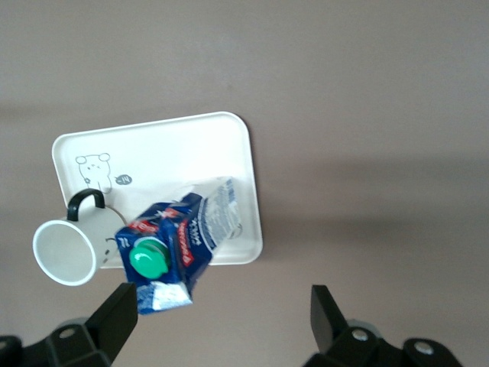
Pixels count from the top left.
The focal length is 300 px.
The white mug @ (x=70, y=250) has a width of 8 centimeters.
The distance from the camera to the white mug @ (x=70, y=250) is 45 centimeters.
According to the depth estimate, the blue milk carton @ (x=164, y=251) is 24 centimeters from the camera.
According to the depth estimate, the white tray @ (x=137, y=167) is 44 centimeters from the camera.
